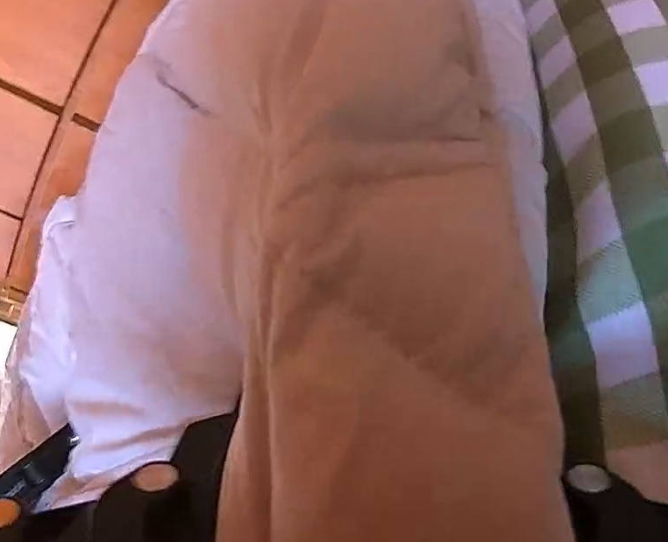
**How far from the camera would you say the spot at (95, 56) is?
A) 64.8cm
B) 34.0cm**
A)

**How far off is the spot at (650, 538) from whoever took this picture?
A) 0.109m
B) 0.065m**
B)

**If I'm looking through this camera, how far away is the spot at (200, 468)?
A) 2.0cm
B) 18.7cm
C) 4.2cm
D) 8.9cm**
D)

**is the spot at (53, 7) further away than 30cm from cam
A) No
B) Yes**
B)

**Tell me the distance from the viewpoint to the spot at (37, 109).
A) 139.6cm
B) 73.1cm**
B)

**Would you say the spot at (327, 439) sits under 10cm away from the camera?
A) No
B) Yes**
B)

